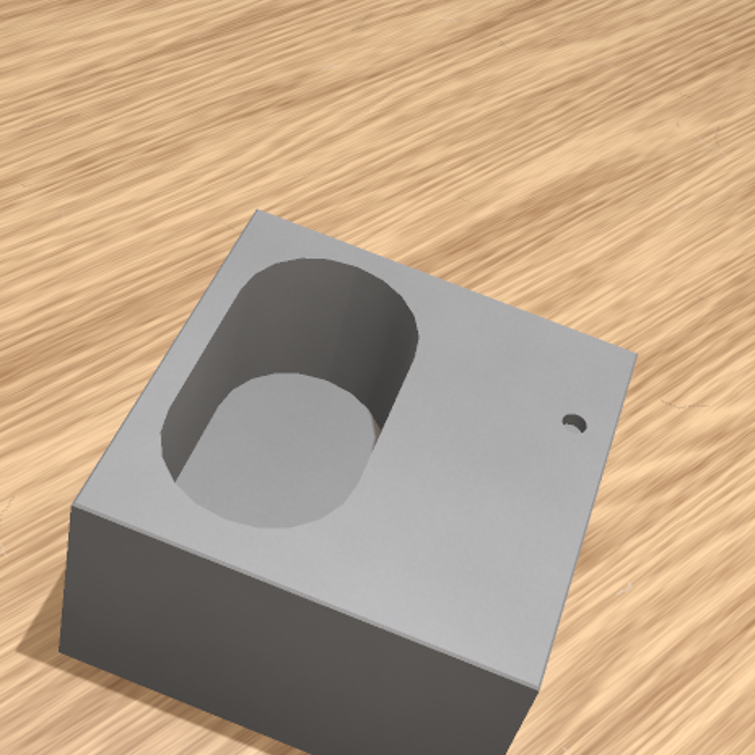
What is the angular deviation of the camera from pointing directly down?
around 43°

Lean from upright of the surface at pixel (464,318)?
around 90°

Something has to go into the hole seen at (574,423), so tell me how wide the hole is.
around 0.005 metres

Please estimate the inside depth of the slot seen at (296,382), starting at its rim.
around 0.037 metres

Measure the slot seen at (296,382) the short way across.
around 0.039 metres

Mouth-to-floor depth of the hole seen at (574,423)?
around 0.003 metres

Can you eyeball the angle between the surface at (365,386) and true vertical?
around 0°

